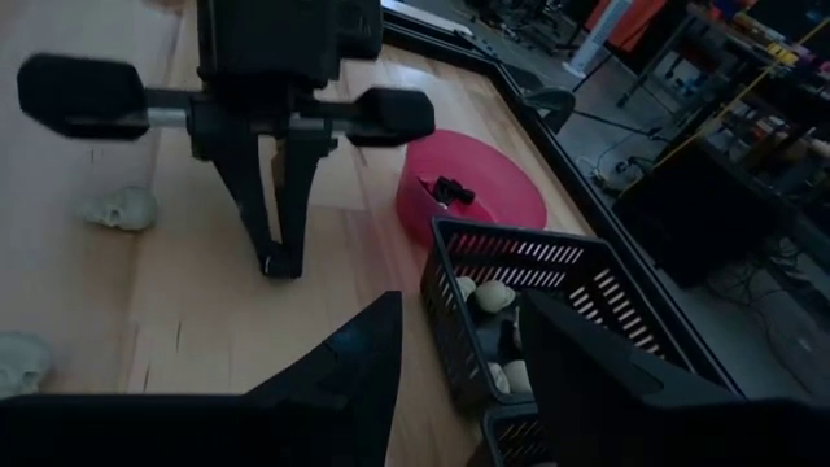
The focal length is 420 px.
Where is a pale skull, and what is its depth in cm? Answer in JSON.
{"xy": [125, 209], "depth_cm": 21.0}
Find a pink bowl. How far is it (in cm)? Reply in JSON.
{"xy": [448, 155], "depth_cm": 36.0}
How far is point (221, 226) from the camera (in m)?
0.25
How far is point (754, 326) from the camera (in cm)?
225.6
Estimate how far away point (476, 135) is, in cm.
47.5
